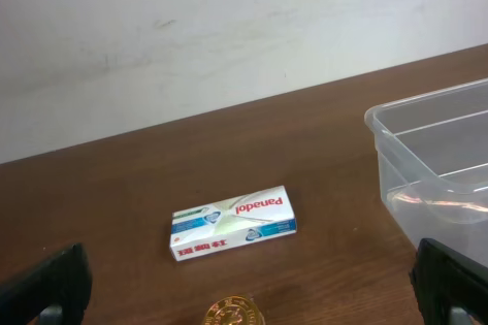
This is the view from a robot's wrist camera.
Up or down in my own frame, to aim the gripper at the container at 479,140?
The gripper should go down.
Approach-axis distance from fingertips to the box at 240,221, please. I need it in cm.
Approx. 18.8 cm.
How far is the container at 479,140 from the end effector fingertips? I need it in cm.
32.8 cm, roughly.
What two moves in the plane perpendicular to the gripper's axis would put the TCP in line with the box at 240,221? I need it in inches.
Shift 0.5 in left and 5.6 in down.
